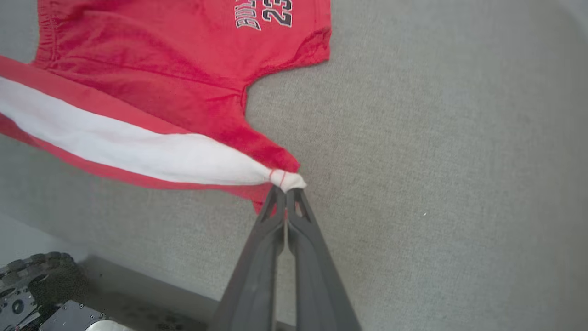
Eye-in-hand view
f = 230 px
camera range to the shorts at (x=152, y=83) = 8.4 inches.
the point at (x=482, y=34) range from camera = 9.9 inches.
true distance the point at (x=522, y=263) to the shorts at (x=152, y=83) = 15.5 inches.
